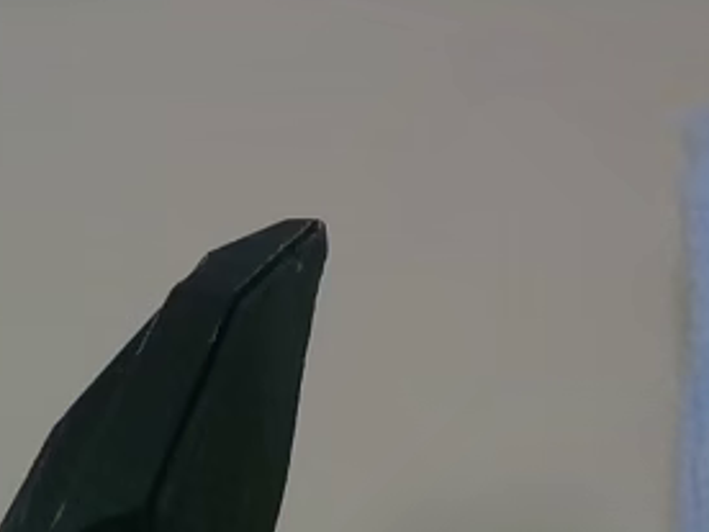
Q: Quick one: depth of the spot at pixel (520, 235), in cm?
A: Maybe 29.9 cm.
Q: Depth estimate for the spot at pixel (170, 499), please. (in cm)
A: Estimated at 8.1 cm.
Q: Find the depth of the spot at pixel (420, 363). (in cm)
A: The depth is 26.0 cm.
Q: At what distance from the camera does the spot at pixel (682, 37) appear, in cm?
A: Maybe 39.5 cm.
